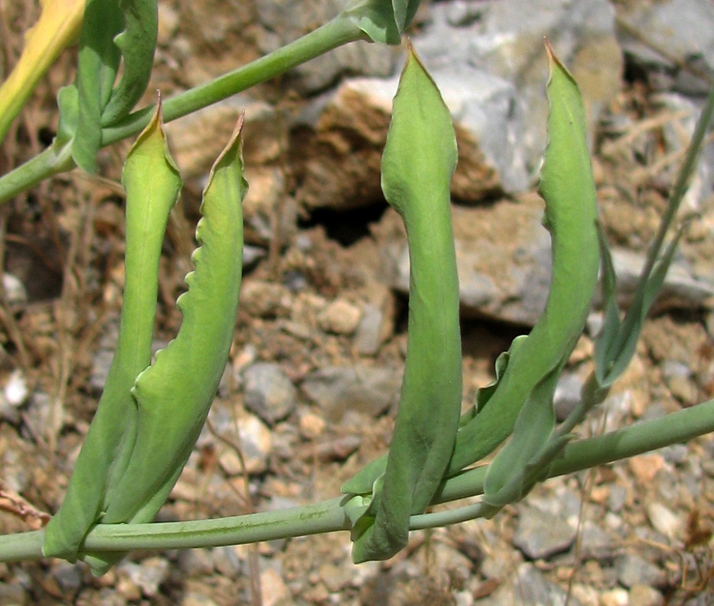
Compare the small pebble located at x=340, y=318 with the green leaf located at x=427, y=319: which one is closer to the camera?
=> The green leaf
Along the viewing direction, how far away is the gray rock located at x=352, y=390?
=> 27.3 cm
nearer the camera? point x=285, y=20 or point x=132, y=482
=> Point x=132, y=482
